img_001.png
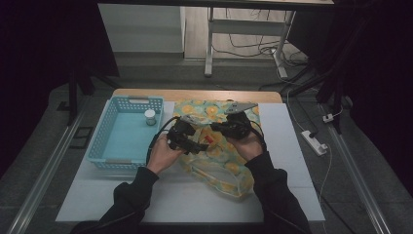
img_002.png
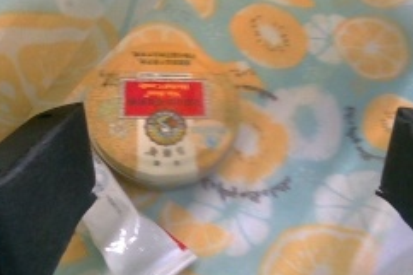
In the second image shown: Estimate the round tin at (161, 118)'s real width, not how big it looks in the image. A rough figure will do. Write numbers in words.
seven centimetres

